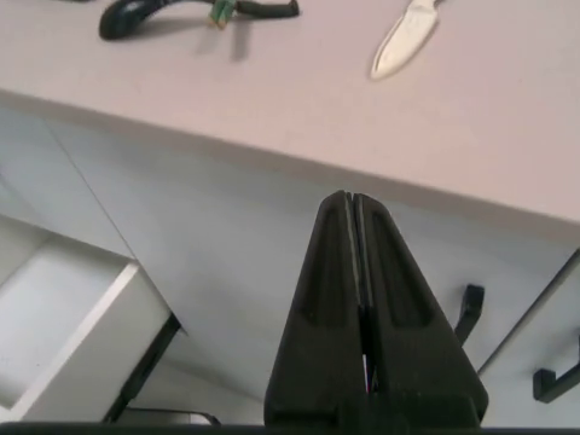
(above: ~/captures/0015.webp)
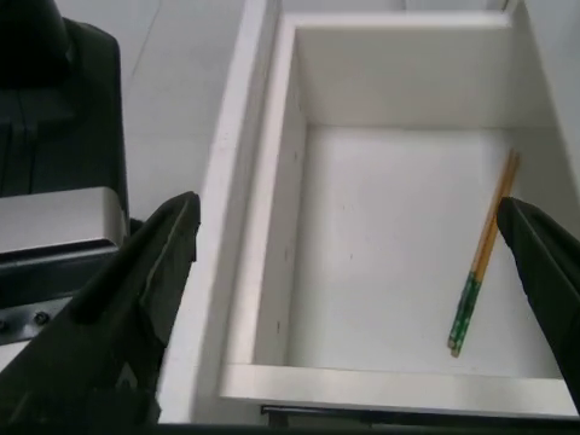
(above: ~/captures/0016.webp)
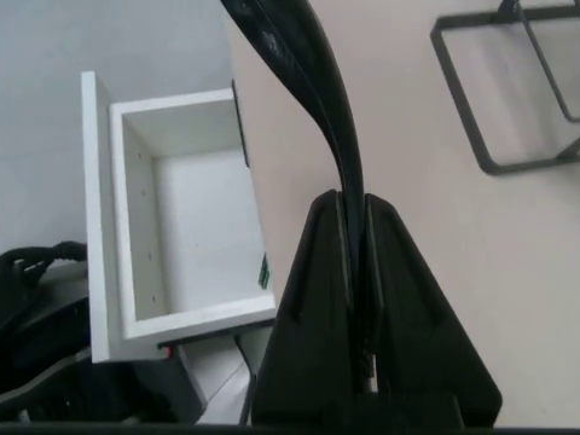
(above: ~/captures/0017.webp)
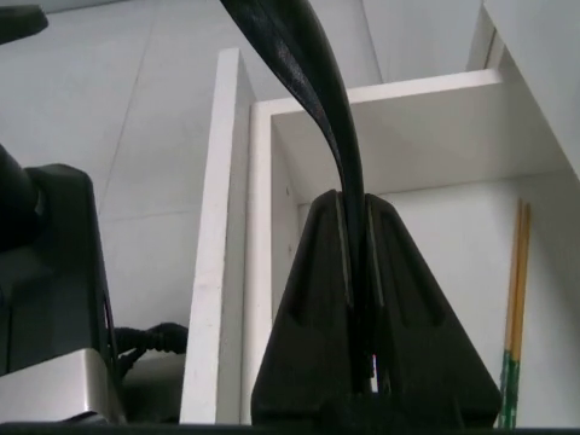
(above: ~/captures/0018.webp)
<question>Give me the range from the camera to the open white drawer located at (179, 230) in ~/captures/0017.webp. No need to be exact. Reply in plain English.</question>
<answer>About 625 mm.</answer>
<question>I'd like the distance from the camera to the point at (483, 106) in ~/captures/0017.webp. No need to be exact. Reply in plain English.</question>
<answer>Its depth is about 227 mm.</answer>
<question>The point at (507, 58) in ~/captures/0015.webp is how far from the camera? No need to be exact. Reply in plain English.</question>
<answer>The point at (507, 58) in ~/captures/0015.webp sits about 223 mm away.</answer>
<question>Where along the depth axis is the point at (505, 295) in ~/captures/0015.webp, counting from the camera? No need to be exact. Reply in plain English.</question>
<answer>Maybe 237 mm.</answer>
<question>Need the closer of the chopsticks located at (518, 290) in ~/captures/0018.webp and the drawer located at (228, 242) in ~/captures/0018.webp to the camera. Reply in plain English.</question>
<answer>The nearer one is the drawer.</answer>
